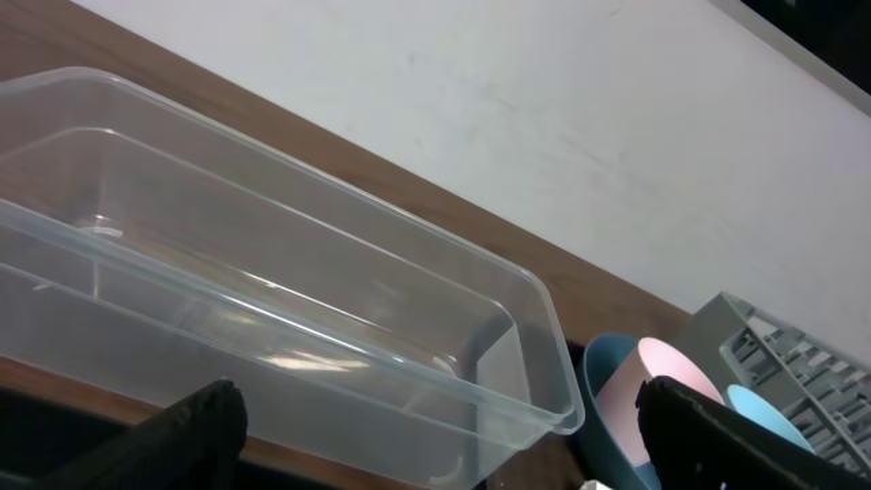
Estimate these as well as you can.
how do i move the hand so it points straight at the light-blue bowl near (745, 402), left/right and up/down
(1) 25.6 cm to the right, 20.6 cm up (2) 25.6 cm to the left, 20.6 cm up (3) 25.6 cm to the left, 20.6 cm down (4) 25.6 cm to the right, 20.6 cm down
(4)
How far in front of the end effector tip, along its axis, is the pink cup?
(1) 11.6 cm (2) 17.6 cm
(2)
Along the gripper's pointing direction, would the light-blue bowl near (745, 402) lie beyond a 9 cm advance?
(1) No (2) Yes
(2)
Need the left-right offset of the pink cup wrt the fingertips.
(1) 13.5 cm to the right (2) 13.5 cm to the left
(1)
